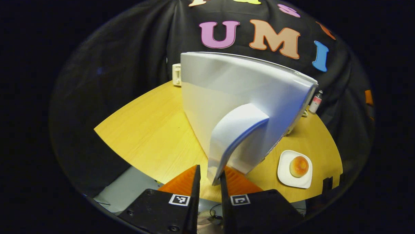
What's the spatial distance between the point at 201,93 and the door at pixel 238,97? 99 mm
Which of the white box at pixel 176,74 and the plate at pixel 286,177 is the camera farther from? the white box
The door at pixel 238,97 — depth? 97 mm
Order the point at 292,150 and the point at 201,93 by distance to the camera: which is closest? the point at 201,93
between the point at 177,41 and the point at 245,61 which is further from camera the point at 177,41
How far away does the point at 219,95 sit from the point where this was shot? 129 mm
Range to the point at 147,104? 458 mm
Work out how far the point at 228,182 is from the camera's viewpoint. 91 mm
